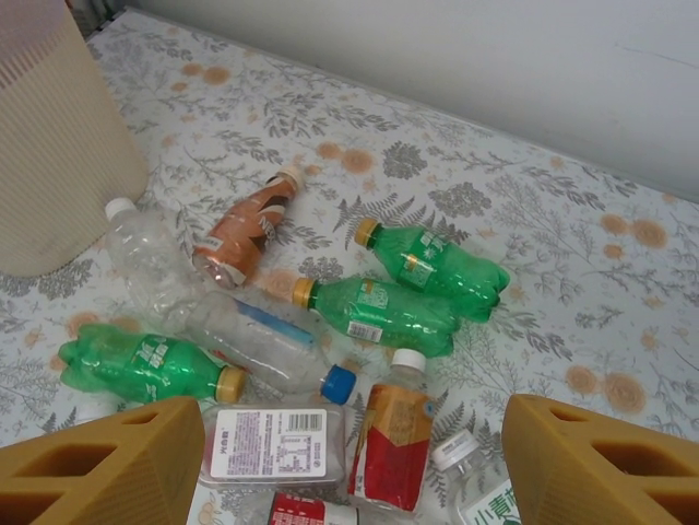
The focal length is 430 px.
how far between the lime-labelled bottle at <421, 259> and the brownish bottle at <229, 254>
Answer in inches. Just the number.
=> 7.3
What's the brownish bottle at <229, 254>'s width, in inches? Just the number.
=> 2.1
